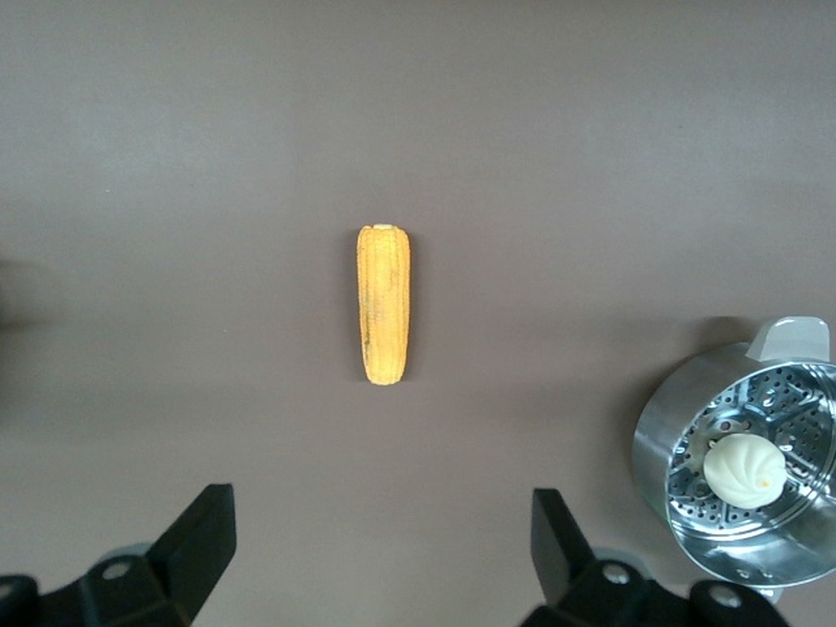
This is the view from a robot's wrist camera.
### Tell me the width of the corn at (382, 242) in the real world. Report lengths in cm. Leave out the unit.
4.7

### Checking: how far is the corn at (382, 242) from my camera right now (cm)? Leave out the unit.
46.5

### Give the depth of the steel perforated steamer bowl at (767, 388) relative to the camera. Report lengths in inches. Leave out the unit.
21.0

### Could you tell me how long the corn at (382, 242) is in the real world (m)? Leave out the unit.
0.154

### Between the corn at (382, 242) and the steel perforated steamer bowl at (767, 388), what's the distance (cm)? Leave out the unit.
43.6

